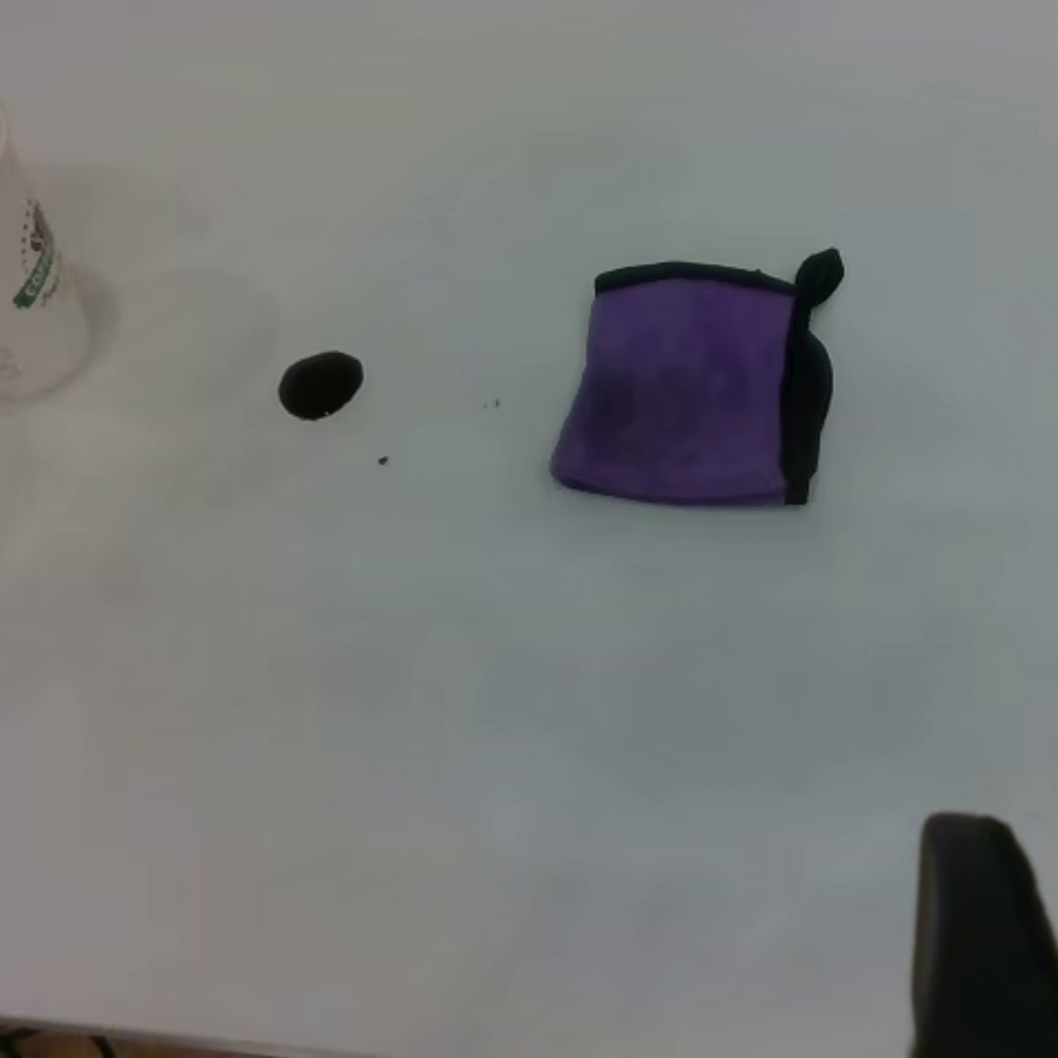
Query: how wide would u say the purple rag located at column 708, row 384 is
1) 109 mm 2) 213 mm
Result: 1
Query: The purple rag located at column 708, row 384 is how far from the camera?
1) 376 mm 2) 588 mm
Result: 2
